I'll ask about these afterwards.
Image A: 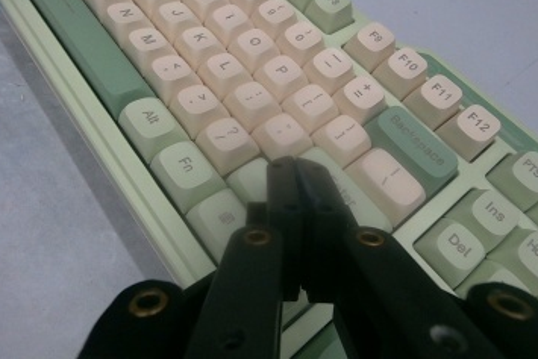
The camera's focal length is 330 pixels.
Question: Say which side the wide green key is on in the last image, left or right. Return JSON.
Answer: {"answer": "right"}

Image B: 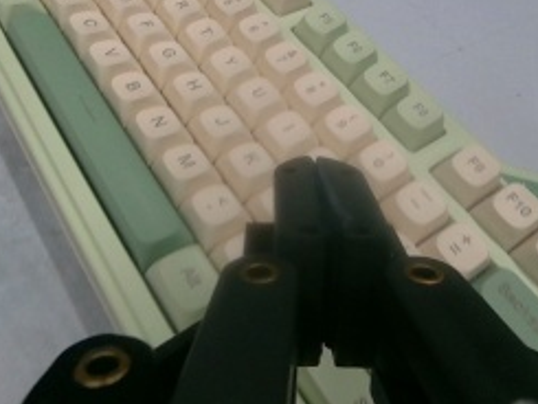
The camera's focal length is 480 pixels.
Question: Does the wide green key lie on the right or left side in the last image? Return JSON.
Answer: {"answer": "left"}

